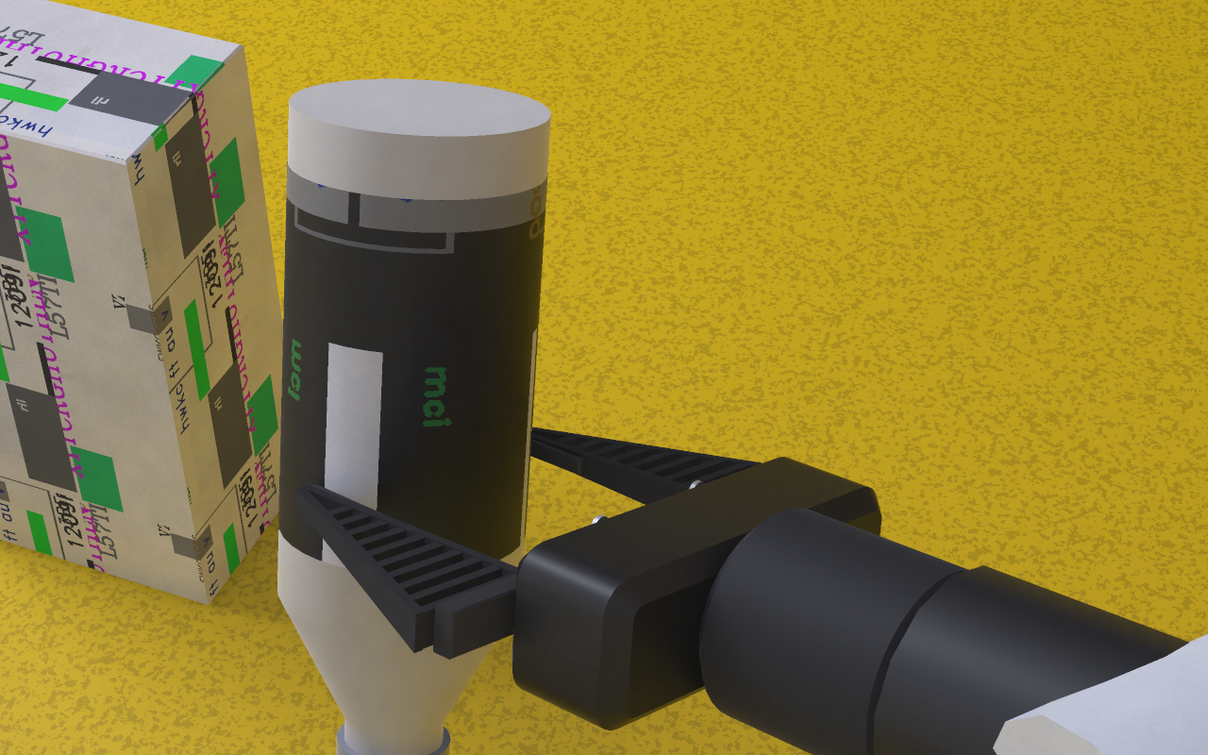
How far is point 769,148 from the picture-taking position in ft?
2.98

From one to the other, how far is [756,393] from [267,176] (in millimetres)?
228

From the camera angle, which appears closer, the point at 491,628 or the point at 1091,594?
the point at 491,628

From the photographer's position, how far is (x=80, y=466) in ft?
2.31

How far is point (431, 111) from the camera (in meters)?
0.55

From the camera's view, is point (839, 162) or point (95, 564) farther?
point (839, 162)

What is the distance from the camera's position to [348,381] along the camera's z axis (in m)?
0.54

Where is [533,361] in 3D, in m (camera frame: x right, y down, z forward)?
(-0.017, -0.004, 0.565)

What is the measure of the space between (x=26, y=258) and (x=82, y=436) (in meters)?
0.07

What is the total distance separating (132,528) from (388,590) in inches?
9.40

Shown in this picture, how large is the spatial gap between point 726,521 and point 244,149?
0.761 feet

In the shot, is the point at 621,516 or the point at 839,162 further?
the point at 839,162

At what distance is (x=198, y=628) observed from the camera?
717 mm

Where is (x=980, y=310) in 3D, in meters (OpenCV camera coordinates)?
(0.136, -0.024, 0.830)

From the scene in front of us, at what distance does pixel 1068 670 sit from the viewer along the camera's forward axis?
437 millimetres

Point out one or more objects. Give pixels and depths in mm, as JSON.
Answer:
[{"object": "bottle", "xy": [406, 363], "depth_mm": 538}]

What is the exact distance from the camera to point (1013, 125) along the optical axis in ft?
3.01

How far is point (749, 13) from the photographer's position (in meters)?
0.98
